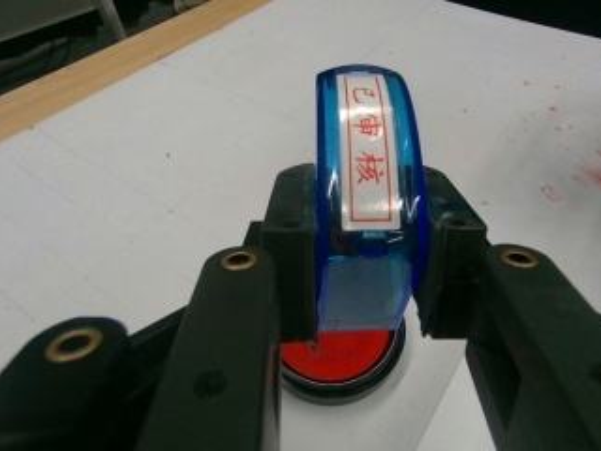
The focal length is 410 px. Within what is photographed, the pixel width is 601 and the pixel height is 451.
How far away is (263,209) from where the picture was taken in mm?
257

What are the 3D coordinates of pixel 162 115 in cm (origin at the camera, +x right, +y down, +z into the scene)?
(-10.6, -8.5, 32.6)

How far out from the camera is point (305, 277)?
84mm

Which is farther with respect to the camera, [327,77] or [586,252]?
[586,252]

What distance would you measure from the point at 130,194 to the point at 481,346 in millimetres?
246

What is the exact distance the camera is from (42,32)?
1477 mm

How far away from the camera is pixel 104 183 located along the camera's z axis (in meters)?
0.280

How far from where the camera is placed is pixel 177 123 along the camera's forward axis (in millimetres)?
320

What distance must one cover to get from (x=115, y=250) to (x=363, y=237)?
19.5 centimetres

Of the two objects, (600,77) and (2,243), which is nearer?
(2,243)

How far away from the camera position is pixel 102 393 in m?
0.055

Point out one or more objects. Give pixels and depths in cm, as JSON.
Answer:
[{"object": "stamp", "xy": [369, 188], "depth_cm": 9.1}]

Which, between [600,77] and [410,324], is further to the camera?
[600,77]

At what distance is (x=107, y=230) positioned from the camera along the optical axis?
25.3cm

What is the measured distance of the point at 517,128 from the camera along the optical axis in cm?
29.8

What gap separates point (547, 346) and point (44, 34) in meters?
1.823

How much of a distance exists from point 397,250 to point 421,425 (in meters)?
0.120

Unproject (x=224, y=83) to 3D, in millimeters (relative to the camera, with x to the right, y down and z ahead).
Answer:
(-64, -121, 354)
